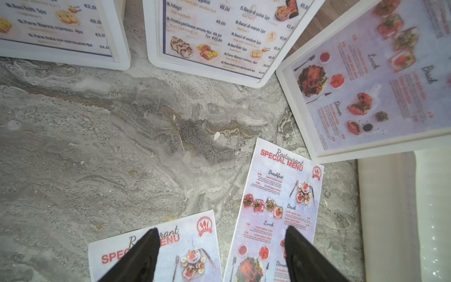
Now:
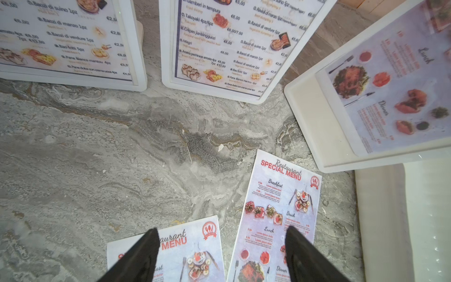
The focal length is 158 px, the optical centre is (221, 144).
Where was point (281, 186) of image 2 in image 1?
[282, 177]
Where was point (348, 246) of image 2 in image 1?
[348, 238]
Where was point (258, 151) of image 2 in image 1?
[258, 139]
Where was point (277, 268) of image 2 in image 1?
[276, 264]
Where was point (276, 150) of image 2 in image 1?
[277, 139]
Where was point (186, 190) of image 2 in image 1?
[179, 183]
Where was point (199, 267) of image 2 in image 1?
[193, 266]
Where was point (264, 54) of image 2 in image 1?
[267, 25]
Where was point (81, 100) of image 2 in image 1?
[51, 79]
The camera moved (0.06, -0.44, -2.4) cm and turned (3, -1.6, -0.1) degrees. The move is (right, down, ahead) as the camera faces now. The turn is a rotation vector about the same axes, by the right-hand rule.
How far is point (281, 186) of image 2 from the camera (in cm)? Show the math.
Match in image 1: (282, 177)
Lens distortion: small
Without the rotation = (282, 177) rotated by (-3, 1.6, 0.1) degrees = (288, 186)
Parallax in x = 288 - 281 = 7 px, too small to triangulate
Estimated depth ~ 26.4 cm
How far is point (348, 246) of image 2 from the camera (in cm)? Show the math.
Match in image 1: (348, 238)
Lens distortion: small, but non-square pixels can throw off triangulation
Estimated depth ~ 28.4 cm
